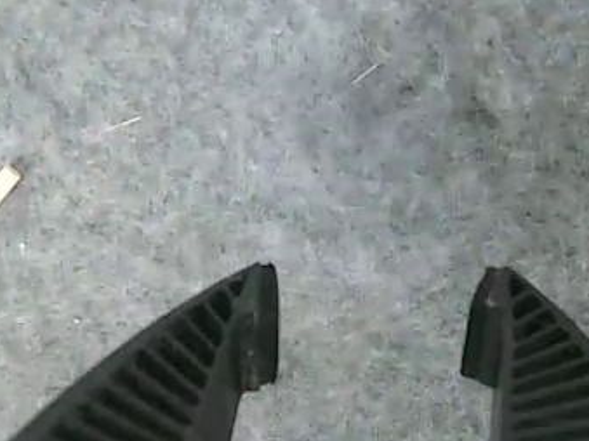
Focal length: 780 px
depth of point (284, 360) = 17.9 centimeters
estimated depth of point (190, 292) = 17.9 centimeters
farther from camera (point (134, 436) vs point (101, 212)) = Point (101, 212)
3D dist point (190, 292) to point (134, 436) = 8.3 centimeters
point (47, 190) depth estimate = 17.9 centimeters
